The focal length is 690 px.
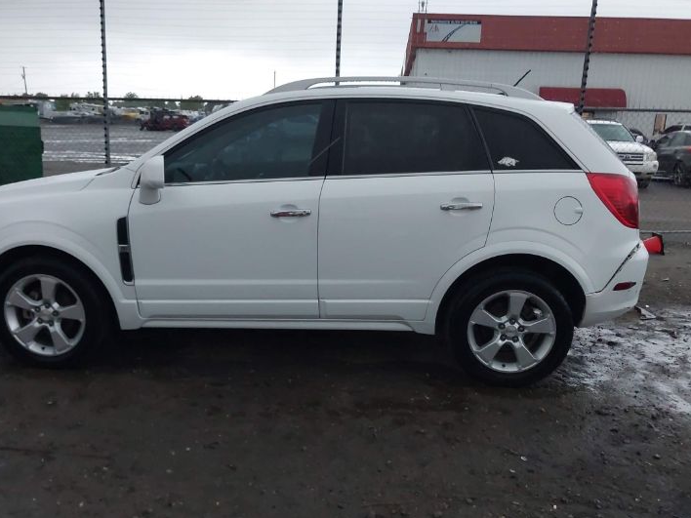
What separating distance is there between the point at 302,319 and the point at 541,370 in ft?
5.05

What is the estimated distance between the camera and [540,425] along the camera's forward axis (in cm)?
390

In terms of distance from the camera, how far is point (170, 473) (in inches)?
129

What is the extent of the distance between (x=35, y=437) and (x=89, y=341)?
2.94 ft

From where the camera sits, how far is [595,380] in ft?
15.0

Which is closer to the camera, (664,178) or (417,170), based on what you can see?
(417,170)

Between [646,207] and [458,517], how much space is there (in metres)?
11.2

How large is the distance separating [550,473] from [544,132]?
6.76ft

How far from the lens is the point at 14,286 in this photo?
431 cm

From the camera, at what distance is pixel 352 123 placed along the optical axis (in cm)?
437

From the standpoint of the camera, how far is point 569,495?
3202 millimetres

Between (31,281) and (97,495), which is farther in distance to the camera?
(31,281)

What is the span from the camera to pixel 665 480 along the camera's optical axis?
337 centimetres

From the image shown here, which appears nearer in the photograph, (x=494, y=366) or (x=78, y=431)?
(x=78, y=431)

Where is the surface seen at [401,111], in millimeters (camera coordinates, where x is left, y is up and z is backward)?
(-356, 935, -4401)

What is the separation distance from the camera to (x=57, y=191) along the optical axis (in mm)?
4373

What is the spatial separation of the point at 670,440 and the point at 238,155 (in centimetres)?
300

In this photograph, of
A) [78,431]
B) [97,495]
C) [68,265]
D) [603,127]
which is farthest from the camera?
[603,127]

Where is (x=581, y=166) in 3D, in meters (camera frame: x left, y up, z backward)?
(-1.43, 0.56, -4.23)

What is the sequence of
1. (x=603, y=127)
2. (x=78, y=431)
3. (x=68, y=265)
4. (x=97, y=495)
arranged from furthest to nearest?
(x=603, y=127) > (x=68, y=265) > (x=78, y=431) > (x=97, y=495)

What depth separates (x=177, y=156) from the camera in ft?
14.2

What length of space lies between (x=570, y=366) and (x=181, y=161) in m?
3.00

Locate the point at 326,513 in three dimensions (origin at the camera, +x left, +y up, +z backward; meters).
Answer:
(0.08, -1.12, -3.00)
